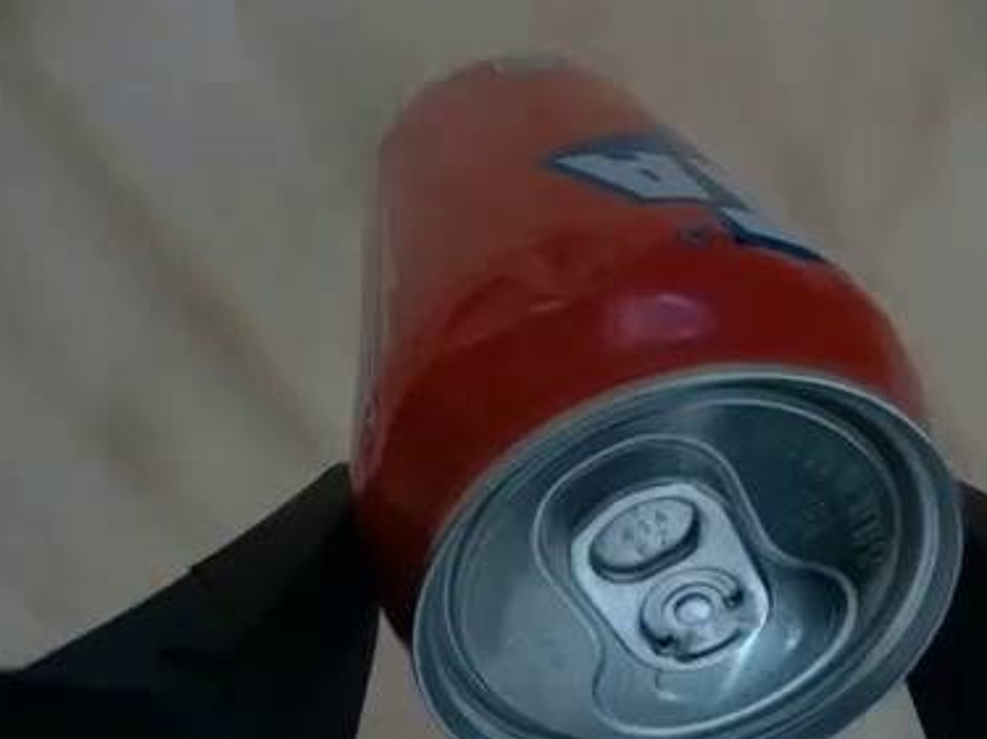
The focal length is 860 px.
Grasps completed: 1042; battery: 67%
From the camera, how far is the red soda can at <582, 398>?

around 0.065 m

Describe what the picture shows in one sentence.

A red soda can with a silver top lies between two black gripper fingers, above a pale, blurry, wood-like surface.

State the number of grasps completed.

1042 grasps

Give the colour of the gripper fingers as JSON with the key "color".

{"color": "black"}

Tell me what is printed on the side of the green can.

The can is red, not green; part of a white logo with dark blue edges is visible.

